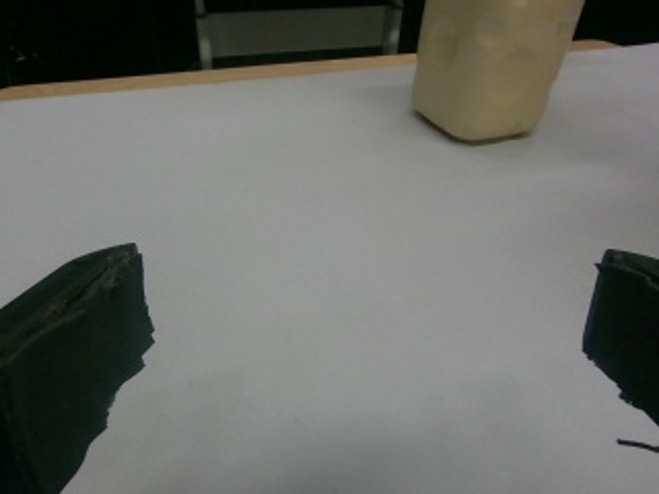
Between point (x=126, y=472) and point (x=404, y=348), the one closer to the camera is point (x=126, y=472).
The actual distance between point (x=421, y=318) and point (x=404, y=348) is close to 2 cm.
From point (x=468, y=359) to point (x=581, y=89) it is 38 cm.
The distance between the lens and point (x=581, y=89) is 44 cm.
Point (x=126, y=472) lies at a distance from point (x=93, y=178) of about 19 cm.
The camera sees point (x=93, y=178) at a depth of 27 cm.
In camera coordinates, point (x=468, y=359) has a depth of 18 cm.
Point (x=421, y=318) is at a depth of 20 cm.
